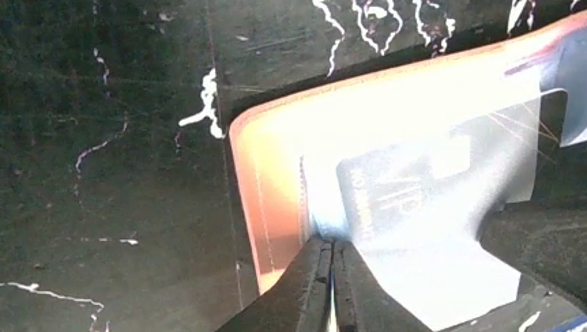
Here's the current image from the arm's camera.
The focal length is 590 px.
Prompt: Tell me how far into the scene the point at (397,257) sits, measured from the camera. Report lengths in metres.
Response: 0.152 metres.

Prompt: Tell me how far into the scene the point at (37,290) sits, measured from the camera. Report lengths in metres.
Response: 0.124 metres.

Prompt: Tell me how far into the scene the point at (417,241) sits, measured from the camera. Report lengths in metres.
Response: 0.150 metres.

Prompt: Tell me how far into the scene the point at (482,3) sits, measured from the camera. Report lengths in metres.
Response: 0.115 metres.

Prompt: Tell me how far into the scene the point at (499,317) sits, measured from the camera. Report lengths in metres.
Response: 0.266 metres.

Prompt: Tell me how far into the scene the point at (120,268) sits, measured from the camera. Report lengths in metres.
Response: 0.129 metres.

